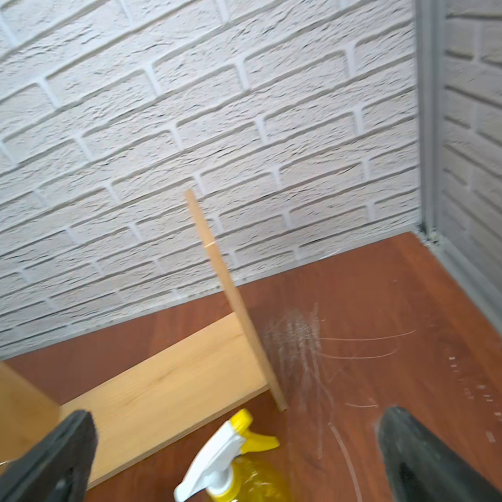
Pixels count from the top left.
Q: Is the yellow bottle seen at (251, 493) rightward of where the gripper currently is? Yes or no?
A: yes
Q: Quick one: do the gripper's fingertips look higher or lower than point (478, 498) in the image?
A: higher
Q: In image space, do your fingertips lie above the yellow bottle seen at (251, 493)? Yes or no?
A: yes
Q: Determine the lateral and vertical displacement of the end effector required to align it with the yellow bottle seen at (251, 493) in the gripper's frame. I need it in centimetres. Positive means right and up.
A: 1.0, -26.4
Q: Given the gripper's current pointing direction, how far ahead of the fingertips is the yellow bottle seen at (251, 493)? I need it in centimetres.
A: 11.7
